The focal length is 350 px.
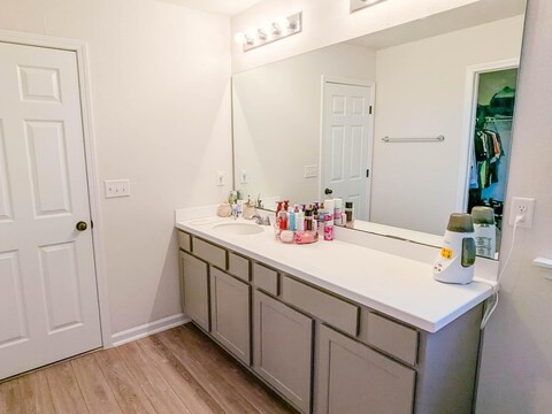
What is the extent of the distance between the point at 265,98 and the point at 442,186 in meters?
1.43

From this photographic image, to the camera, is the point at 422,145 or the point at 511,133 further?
the point at 422,145

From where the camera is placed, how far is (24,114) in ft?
6.17

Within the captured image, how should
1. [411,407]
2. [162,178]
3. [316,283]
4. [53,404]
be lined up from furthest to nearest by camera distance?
[162,178] → [53,404] → [316,283] → [411,407]

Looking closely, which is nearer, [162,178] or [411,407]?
[411,407]

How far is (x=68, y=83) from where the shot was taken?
200 cm

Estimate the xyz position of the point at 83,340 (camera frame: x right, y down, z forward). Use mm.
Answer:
(-1309, 910, 2271)

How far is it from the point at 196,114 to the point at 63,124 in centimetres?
92

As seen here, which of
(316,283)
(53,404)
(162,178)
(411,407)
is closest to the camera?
(411,407)

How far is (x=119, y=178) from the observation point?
228cm

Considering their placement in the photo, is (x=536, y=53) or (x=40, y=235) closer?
(x=536, y=53)

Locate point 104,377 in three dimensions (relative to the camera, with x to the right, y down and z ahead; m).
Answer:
(-1.06, 1.05, 2.07)

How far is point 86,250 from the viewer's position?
2.21m

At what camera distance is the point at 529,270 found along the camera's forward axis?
4.76ft

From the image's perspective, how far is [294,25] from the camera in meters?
2.26

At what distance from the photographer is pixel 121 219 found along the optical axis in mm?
2339

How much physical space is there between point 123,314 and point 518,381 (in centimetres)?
228

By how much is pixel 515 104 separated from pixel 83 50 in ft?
7.37

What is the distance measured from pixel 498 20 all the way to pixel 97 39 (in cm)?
211

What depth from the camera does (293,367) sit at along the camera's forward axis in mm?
1743

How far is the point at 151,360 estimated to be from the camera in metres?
2.27

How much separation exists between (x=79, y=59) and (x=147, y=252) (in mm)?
1341

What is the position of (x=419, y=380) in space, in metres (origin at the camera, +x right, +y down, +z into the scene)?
(0.49, 0.60, 1.27)
